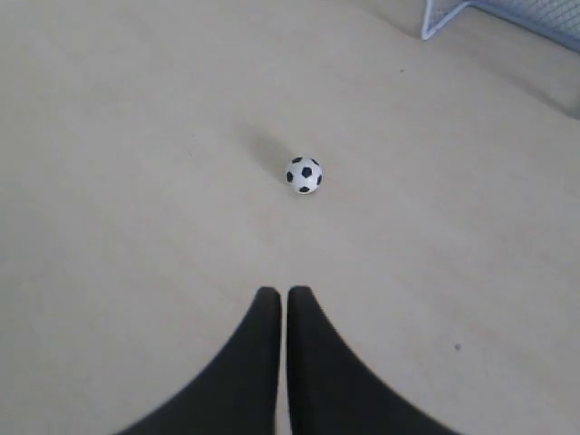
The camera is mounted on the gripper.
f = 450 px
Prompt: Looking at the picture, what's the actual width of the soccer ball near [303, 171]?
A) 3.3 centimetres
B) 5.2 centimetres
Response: A

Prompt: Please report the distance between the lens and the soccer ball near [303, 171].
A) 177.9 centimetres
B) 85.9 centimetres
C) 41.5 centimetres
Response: C

